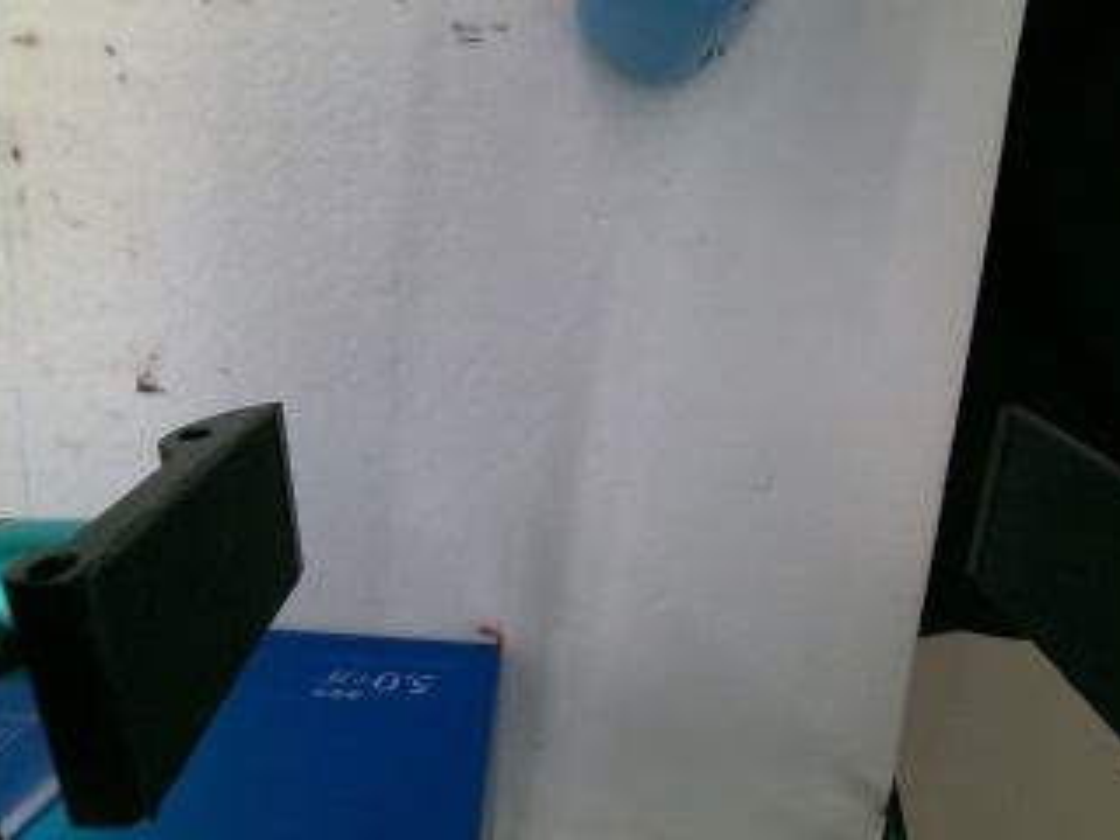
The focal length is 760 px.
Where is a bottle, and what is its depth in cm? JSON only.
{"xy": [663, 36], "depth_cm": 19.1}
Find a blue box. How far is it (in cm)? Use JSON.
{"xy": [351, 736], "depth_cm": 19.9}
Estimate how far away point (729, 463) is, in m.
0.25
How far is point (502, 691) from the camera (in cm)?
25.8
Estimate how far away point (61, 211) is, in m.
0.22
